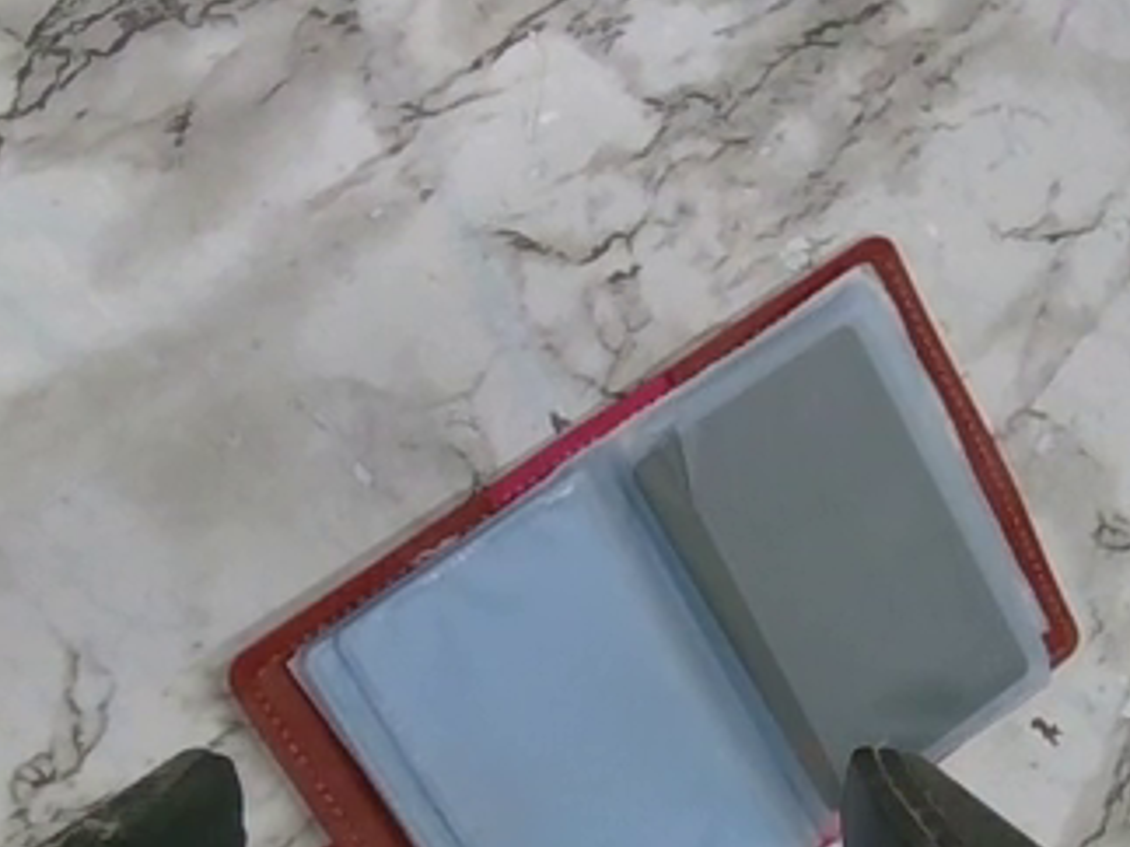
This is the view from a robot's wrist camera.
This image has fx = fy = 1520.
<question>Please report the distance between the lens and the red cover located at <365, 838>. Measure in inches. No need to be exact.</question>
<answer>11 in</answer>
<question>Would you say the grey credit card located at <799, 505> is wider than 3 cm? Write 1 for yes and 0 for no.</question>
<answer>1</answer>
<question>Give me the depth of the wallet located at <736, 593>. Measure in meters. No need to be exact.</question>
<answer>0.30 m</answer>
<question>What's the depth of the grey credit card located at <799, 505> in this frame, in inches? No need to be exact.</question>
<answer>12 in</answer>
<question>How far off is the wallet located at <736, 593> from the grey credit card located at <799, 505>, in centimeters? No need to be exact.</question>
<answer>2 cm</answer>
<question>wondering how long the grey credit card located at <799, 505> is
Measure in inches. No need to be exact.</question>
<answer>3 in</answer>
